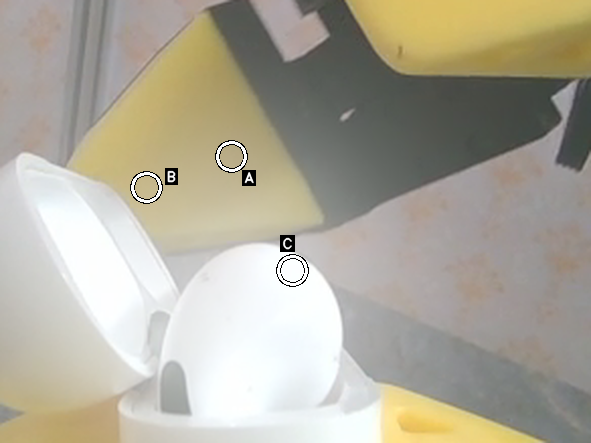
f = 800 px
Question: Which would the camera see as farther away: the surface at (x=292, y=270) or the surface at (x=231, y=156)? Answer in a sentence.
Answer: That's the surface at (x=231, y=156).

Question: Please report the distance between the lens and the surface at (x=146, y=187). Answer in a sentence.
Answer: Its depth is about 16.0 cm.

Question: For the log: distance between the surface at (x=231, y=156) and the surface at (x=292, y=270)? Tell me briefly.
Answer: roughly 11.3 cm

